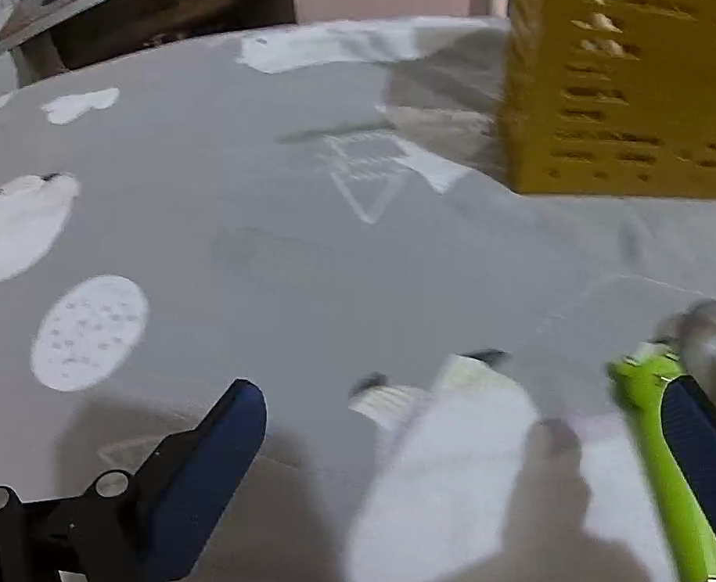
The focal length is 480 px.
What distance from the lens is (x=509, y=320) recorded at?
0.166 metres

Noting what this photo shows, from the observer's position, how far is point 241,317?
0.181m

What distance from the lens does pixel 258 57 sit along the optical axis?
0.305 m

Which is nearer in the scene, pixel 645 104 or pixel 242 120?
pixel 645 104

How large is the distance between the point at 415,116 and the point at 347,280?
113mm

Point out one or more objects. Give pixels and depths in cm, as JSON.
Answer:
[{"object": "table", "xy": [242, 252], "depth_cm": 20.0}]

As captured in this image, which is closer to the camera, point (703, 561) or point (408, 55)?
point (703, 561)

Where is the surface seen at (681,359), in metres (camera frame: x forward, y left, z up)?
(0.139, -0.109, -0.026)

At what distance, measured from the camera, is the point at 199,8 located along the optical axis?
84.2 cm

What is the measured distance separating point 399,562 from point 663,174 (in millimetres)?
194

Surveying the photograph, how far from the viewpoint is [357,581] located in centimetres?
12.0

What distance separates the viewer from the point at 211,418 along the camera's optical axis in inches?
3.84

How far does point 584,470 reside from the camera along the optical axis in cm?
12.9

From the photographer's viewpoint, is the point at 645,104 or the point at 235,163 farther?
the point at 235,163

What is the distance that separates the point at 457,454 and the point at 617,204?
136 mm

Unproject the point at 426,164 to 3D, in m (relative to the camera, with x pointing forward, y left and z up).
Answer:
(0.221, -0.032, 0.059)

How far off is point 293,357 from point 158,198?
4.76 inches

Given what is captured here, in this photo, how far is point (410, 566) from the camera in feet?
0.395
